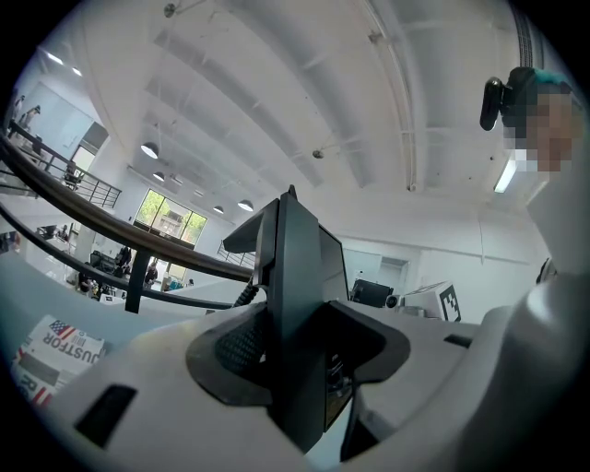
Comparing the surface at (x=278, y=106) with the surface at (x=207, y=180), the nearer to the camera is the surface at (x=278, y=106).
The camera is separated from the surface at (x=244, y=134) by 9.9 feet.
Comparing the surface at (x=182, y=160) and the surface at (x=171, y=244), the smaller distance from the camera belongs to the surface at (x=171, y=244).
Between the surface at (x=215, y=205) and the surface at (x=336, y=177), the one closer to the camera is the surface at (x=336, y=177).
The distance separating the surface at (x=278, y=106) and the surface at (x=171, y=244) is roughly 10.4 feet.
